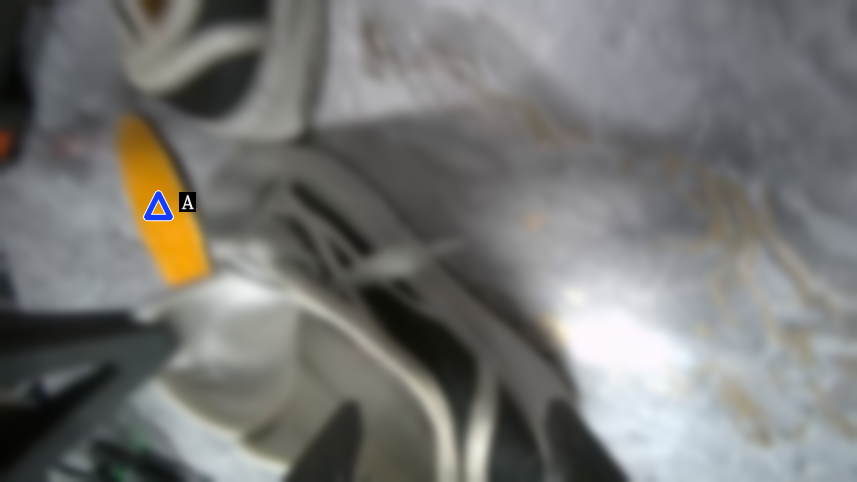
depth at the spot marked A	28 cm
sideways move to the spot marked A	24 cm to the left
